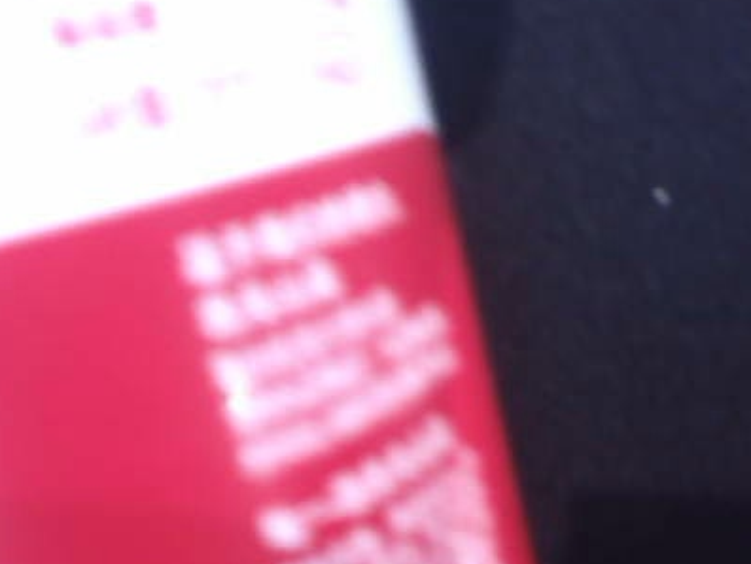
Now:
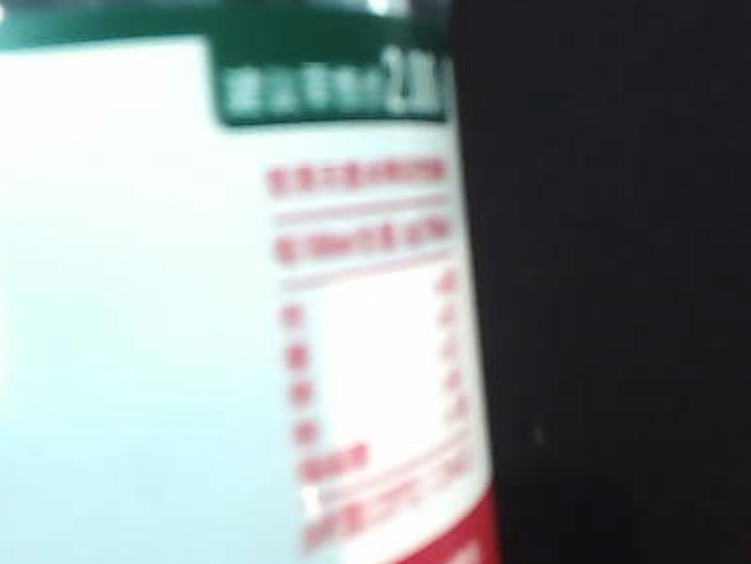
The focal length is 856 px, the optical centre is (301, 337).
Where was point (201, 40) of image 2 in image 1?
out of view
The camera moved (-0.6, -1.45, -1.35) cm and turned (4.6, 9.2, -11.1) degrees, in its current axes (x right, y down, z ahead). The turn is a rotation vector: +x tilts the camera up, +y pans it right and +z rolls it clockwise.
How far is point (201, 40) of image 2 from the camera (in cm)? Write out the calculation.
In image 1: out of view, so can't triangulate
Depth ≈ 6.5 cm
